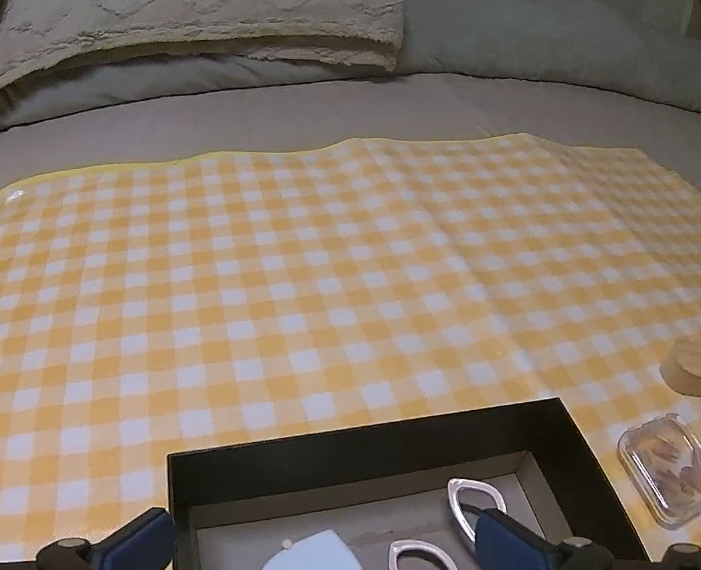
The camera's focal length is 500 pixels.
**Question:** From the camera, how far is the surface at (212, 5)? Use metres. A rough figure will do.
**Answer:** 0.70 m

**Question:** From the camera, how far is the surface at (487, 30)? Use metres. A rough figure will do.
**Answer:** 0.92 m

**Question:** From the camera, how far is the surface at (230, 259)? Use metres. A rough figure will do.
**Answer:** 0.42 m

**Question:** From the camera, how far is the surface at (34, 550)? Use metres. A rough figure will do.
**Answer:** 0.20 m

**Question:** From the camera, how far is the surface at (663, 146)? Use metres. A rough figure will do.
**Answer:** 0.80 m

**Question:** From the camera, how far is the surface at (423, 321)? Use metres. A rough figure will do.
**Answer:** 0.38 m

**Question:** Along the viewing direction, how far away is the surface at (249, 364)? Use metres. A rough figure will do.
**Answer:** 0.33 m

